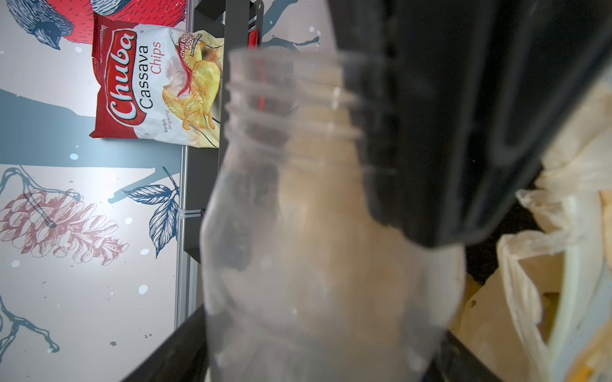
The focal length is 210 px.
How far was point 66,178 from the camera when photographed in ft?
1.20

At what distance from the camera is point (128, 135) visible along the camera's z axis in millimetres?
353

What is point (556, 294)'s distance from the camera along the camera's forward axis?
7.1cm

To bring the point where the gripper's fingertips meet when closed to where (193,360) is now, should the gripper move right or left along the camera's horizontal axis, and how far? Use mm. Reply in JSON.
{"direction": "left", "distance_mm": 39}

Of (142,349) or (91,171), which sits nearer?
(91,171)

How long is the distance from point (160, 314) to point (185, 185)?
26.3 cm

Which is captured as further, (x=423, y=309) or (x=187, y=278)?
(x=187, y=278)

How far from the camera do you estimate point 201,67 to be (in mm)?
309

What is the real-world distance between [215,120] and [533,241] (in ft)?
1.14

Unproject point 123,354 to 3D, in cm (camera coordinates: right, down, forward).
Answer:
(-34.7, 30.2, 41.2)

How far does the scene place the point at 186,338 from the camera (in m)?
0.07

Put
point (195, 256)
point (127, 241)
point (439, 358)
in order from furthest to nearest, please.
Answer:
point (127, 241)
point (195, 256)
point (439, 358)

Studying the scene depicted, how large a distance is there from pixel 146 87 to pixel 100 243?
28.0 centimetres

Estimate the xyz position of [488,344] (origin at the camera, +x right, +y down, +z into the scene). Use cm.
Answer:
(8.4, 6.8, 9.9)

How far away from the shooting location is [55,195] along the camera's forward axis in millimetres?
360

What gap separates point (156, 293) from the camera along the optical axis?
431 mm

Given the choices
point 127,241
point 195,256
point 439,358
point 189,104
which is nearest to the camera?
point 439,358

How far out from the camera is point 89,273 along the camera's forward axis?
0.39 m

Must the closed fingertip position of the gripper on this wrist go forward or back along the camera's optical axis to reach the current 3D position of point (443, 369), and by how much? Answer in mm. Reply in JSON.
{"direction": "back", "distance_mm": 27}

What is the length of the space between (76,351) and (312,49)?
2.470 ft

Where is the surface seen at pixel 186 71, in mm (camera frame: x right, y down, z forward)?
(-178, -164, 326)

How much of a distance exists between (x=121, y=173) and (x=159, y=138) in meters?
0.12

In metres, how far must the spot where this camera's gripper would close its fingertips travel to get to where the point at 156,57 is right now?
0.39

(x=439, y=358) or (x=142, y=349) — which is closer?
(x=439, y=358)

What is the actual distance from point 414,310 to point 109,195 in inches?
19.94

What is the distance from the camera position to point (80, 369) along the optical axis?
1.261 feet

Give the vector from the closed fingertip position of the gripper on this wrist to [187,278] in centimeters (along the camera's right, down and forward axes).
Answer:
(-22.4, 11.5, 31.7)
